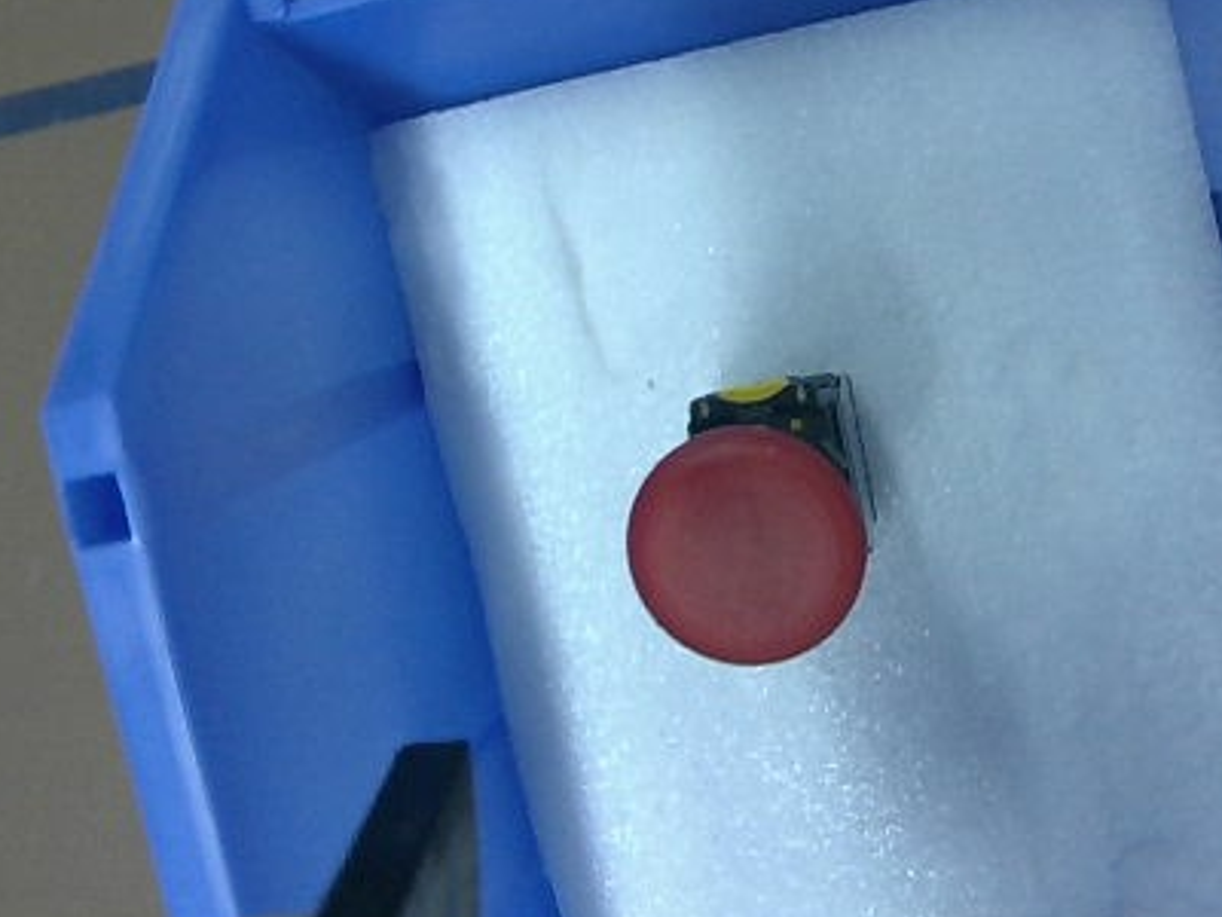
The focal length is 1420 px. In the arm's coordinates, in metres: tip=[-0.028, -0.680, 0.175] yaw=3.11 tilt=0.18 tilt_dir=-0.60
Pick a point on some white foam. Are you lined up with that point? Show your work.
White foam: pixel (939, 203)
Where the gripper would land: (906, 540)
Gap right in the image ≈ 0.008 m
Gap up in the image ≈ 0.070 m
Image right, in the arm's axes = (cos(yaw), sin(yaw)) = (cos(3.11), sin(3.11)) = (-1.000, 0.032)
Image up, in the arm's axes = (-sin(yaw), cos(yaw)) = (-0.032, -1.000)
Move = gap right * image right + gap up * image up = 0.008 * (-1.000, 0.032) + 0.070 * (-0.032, -1.000) = (-0.010, -0.070) m
Target = tip + move = (-0.028, -0.680) + (-0.010, -0.070) = (-0.038, -0.750) m
Distance to move = sqrt((-0.010)^2 + (-0.070)^2) = 0.071 m
Lined up (within 0.02 m)? 0.071 >= 0.02, so no
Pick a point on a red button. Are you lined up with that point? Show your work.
Red button: pixel (750, 539)
Where the gripper would land: (906, 540)
Gap right in the image ≈ -0.020 m
Gap up in the image ≈ 0.015 m
Image right, in the arm's axes = (cos(yaw), sin(yaw)) = (cos(3.11), sin(3.11)) = (-1.000, 0.032)
Image up, in the arm's axes = (-sin(yaw), cos(yaw)) = (-0.032, -1.000)
Move = gap right * image right + gap up * image up = -0.020 * (-1.000, 0.032) + 0.015 * (-0.032, -1.000) = (0.020, -0.016) m
Target = tip + move = (-0.028, -0.680) + (0.020, -0.016) = (-0.008, -0.696) m
Distance to move = sqrt(0.020^2 + (-0.016)^2) = 0.026 m
Lined up (within 0.02 m)? 0.026 >= 0.02, so no
